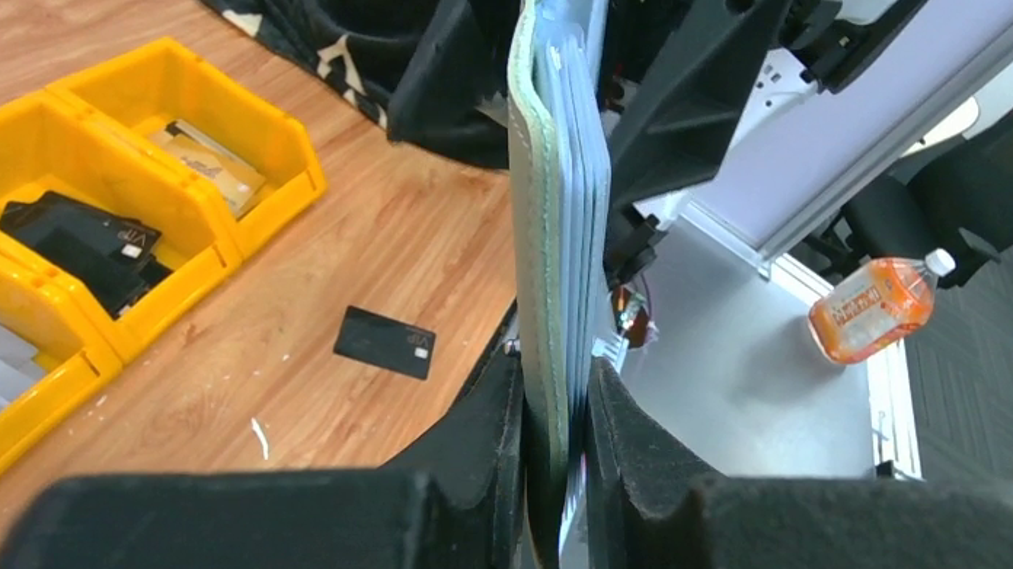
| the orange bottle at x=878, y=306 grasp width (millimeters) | 103 |
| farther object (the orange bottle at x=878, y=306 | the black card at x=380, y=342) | orange bottle |
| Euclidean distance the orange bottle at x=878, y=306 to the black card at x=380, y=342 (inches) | 25 |
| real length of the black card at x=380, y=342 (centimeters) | 8 |
